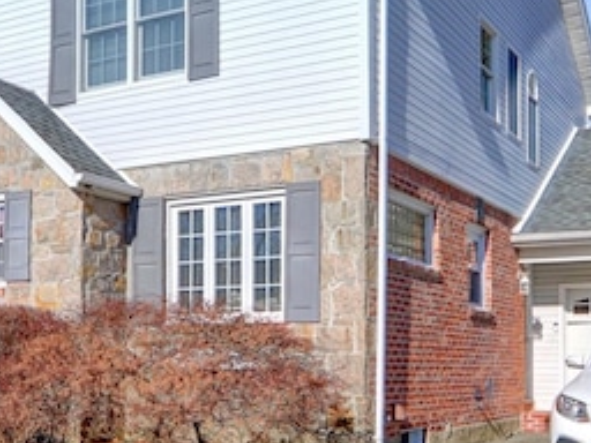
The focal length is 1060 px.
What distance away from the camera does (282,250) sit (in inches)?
475

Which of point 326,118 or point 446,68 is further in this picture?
point 446,68

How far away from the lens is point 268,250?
12.3 meters

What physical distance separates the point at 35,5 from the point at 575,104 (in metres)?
11.8

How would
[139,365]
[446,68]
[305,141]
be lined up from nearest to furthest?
1. [139,365]
2. [305,141]
3. [446,68]

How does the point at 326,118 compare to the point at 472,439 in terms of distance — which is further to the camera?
the point at 472,439

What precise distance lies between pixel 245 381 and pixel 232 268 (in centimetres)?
296

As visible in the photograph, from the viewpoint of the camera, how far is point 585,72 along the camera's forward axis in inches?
873

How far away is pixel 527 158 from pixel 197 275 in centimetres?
731

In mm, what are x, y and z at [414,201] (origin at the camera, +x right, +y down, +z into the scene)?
(1447, -248, 13093)

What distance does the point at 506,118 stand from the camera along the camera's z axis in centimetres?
1686

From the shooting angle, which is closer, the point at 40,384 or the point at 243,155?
the point at 40,384

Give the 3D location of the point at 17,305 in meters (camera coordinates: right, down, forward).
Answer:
(-3.26, 0.98, 12.22)

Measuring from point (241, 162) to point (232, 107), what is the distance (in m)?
0.69

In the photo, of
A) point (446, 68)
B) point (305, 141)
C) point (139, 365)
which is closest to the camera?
point (139, 365)

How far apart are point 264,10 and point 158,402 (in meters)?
4.94

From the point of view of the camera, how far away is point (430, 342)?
523 inches

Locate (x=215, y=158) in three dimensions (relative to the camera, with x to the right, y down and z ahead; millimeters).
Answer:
(-961, -765, 12623)

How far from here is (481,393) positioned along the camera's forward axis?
1504 centimetres

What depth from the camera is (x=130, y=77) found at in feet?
44.2

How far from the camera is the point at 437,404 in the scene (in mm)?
13449

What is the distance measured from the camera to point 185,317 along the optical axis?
10.4 meters

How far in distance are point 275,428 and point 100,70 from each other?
19.0 ft
